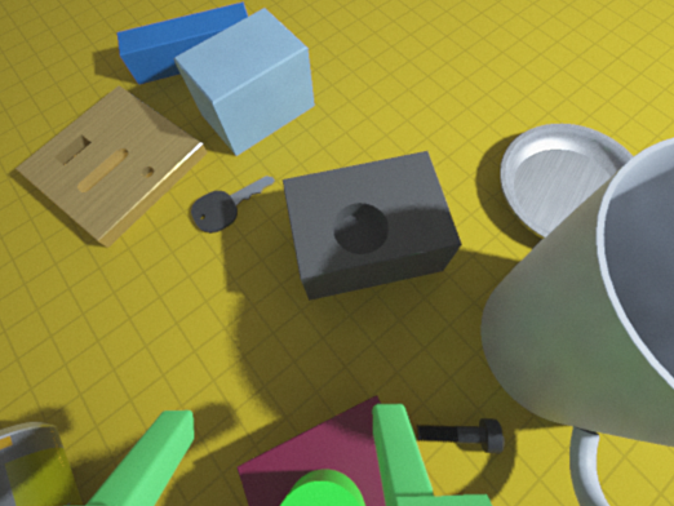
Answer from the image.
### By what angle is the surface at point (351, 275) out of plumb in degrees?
0 degrees

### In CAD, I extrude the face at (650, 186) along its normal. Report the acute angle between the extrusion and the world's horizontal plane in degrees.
1 degree

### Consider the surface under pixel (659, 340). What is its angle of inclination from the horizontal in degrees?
86 degrees

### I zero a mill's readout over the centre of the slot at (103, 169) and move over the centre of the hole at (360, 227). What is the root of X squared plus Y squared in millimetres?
174 millimetres

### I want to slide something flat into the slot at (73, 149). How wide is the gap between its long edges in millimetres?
11 millimetres

